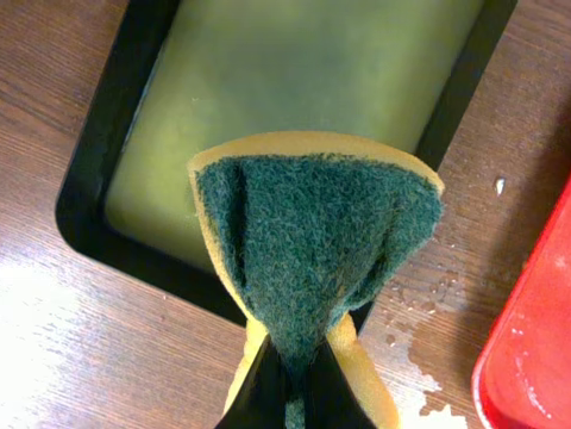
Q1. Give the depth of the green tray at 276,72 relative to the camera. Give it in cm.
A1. 24.3cm.

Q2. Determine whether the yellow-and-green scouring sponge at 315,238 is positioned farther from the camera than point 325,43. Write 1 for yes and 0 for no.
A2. 0

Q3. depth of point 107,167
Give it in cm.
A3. 24.6cm.

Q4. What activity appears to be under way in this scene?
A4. Gripping and moving a sponge.

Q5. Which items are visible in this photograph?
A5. A sponge, two containers, black gripper tips and a wooden surface.

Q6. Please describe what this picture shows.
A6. Black gripper fingers pinch a green and yellow sponge above a dark-rimmed green tray on a wet wooden surface, with part of a red object at the right.

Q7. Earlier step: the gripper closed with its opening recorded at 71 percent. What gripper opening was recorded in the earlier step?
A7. The recorded gripper opening was 71 percent.

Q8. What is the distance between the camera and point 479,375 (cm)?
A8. 23.8cm.

